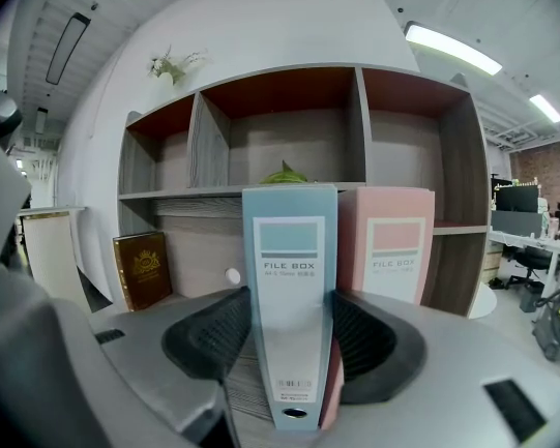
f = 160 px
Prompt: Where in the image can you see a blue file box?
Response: x=288, y=265

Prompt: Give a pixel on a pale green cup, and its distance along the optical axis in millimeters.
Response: I don't see a pale green cup.

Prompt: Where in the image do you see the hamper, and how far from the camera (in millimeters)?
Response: I can't spot any hamper.

